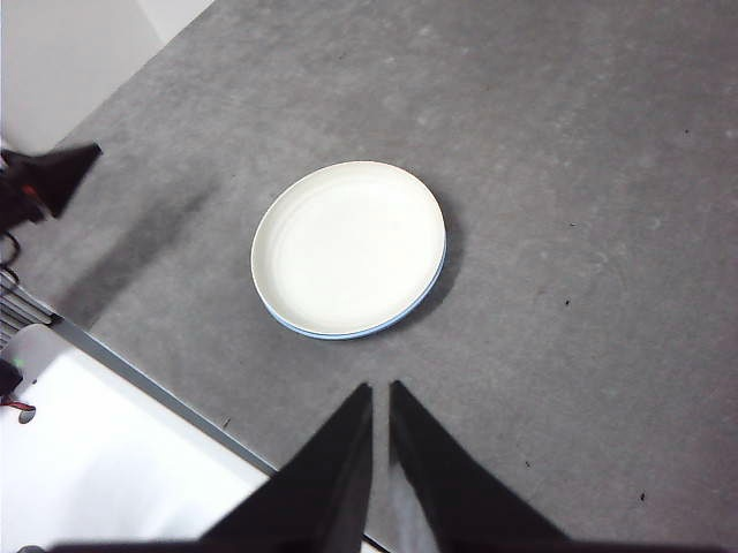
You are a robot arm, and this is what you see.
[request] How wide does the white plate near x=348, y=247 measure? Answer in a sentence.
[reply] I'd put it at 20.2 centimetres.
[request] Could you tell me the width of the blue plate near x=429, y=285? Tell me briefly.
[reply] About 20.2 centimetres across.
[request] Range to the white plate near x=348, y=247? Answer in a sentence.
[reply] I'd say 54.8 centimetres.
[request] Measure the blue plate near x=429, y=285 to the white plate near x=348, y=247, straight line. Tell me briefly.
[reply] approx 10.9 centimetres
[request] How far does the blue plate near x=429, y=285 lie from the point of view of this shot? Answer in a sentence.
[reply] It's 48.3 centimetres away.
